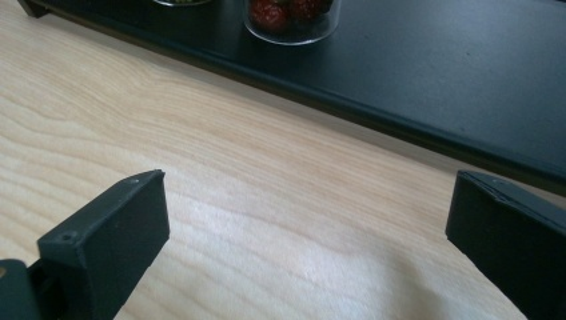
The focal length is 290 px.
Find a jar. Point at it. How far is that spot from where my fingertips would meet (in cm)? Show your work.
Where the fingertips would meet: at (305, 182), depth ≈ 11.2 cm
Jar: at (291, 23), depth ≈ 17.2 cm
Ahead = object depth − fingertip depth = 17.2 − 11.2 = 6.0 cm
Right of the fingertips ≈ -0.3 cm
Down from the fingertips ≈ -9.0 cm
Straight-line distance = √(ahead² + right² + down²) = √(6.0² + (-0.3)² + (-9.0)²) = 10.8 cm
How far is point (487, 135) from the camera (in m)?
0.132
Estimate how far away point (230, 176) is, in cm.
13.0
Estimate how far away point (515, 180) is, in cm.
13.1
